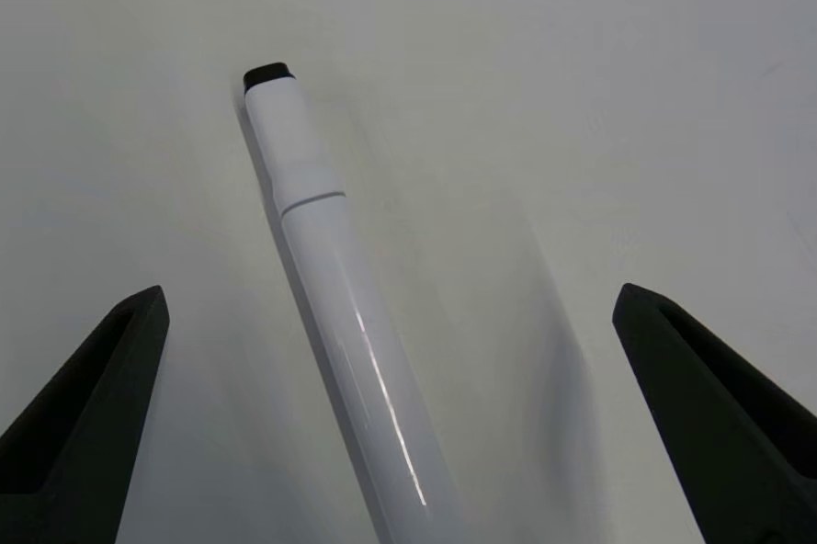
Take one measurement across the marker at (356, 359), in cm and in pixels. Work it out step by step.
True size ≈ 1.7 cm
Edge pixels: (331, 368), (401, 344)
Size in pixels = √((401 - 331)² + (368 - 344)²) = 74 px
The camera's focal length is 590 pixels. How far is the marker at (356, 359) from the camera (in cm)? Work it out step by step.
Depth = focal length × true size / size in pixels = 590 × 1.7 / 74 = 13.6 cm
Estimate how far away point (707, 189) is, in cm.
16.5
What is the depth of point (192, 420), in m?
0.13
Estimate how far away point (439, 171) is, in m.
0.15
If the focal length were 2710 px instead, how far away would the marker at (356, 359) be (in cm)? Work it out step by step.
Depth = focal length × true size / size in pixels = 2710 × 1.7 / 74 = 62.3 cm
